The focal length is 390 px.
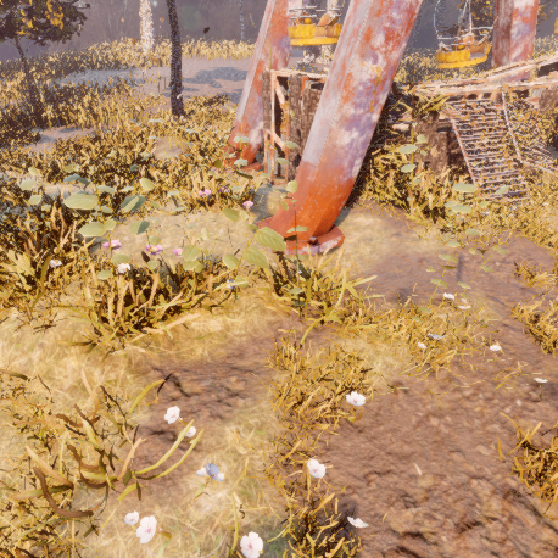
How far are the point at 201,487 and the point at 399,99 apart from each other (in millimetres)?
13498

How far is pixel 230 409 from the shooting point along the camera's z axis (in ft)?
18.7

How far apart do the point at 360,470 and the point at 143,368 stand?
3869 mm

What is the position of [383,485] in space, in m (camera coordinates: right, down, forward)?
(1.32, 2.67, 5.08)

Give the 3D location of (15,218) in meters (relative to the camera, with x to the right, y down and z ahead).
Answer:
(-8.73, -1.99, 12.17)

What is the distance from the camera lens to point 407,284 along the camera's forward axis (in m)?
9.31

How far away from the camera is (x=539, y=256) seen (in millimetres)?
10890

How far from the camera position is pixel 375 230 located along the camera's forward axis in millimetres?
12128

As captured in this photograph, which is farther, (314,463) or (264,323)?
(264,323)

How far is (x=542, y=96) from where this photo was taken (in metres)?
15.0

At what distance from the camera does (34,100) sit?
2616 cm

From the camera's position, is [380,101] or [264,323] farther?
[380,101]

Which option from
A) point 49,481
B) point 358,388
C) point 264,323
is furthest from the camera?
point 264,323

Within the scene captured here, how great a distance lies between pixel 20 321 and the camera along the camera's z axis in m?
7.14

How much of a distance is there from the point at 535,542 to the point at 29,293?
344 inches

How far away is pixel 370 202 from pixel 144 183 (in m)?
8.43

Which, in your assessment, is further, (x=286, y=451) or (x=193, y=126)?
(x=193, y=126)

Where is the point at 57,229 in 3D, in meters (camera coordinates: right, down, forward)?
(-6.24, -1.38, 10.48)

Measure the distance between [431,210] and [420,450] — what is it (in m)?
7.92

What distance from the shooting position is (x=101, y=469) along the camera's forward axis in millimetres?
4359

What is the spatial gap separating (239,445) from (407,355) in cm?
342

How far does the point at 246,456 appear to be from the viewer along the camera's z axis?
5004 millimetres

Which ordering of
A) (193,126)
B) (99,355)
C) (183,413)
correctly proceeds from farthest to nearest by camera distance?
(193,126)
(99,355)
(183,413)
